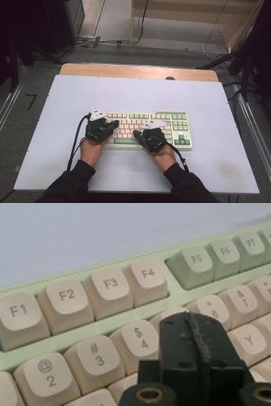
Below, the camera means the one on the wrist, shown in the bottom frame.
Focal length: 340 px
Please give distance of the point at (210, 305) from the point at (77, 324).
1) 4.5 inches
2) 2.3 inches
2
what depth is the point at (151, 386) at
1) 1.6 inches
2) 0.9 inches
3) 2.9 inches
3
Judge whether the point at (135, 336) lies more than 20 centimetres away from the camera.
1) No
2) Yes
1
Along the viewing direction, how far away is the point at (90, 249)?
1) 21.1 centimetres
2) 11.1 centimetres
1
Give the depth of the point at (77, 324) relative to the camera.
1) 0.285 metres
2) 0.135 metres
2
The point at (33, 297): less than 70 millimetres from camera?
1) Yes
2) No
2
